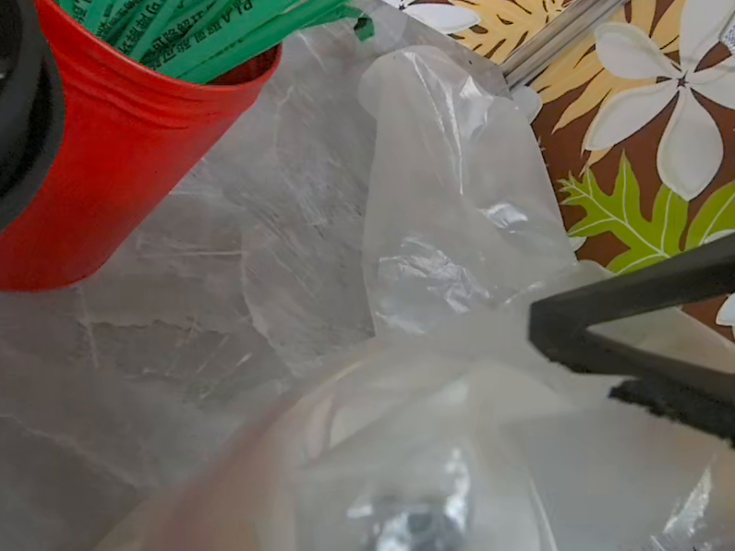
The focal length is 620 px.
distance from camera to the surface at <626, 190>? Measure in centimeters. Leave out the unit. 75.2
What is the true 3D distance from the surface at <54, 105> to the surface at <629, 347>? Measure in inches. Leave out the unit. 6.4
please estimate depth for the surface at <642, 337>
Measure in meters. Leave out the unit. 0.180
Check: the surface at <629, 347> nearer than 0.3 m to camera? yes
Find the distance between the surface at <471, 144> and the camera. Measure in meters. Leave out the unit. 0.557
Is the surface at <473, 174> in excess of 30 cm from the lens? yes
